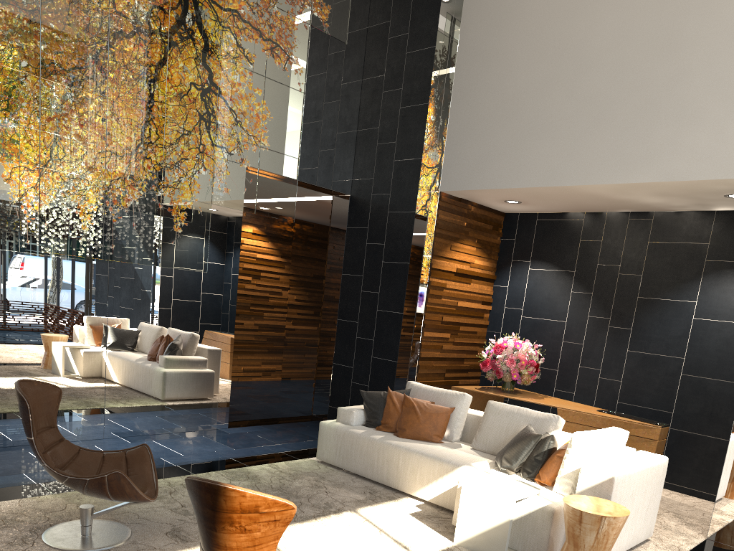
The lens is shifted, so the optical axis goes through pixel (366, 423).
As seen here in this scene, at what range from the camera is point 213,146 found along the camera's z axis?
512 centimetres

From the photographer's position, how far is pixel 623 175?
17.3 feet

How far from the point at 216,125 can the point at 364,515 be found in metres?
3.41

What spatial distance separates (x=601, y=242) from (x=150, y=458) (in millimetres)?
5317

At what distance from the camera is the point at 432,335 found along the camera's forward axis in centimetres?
701

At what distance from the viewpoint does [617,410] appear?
675 cm

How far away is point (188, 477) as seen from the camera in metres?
2.26

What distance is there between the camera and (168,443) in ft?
19.8

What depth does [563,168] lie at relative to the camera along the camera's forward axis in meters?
5.66

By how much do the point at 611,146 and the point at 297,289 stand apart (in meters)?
6.52

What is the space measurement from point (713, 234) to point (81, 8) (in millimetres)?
5688

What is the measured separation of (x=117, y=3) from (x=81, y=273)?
2118mm

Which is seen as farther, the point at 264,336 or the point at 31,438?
the point at 264,336

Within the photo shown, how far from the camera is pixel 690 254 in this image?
20.2ft

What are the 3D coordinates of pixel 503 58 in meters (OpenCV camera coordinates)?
(1.32, -3.54, 5.99)

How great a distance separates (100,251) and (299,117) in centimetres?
229

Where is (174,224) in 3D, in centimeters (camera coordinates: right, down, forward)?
(-156, -162, 502)

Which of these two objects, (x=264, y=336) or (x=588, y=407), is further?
(x=264, y=336)

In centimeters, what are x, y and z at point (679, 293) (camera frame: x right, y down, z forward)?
(316, -131, 624)

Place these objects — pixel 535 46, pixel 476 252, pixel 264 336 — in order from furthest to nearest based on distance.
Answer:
pixel 264 336, pixel 476 252, pixel 535 46

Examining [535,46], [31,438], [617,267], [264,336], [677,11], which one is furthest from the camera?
[264,336]

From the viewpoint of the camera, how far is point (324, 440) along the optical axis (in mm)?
5847

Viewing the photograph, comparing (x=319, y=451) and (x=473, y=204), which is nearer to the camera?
(x=319, y=451)
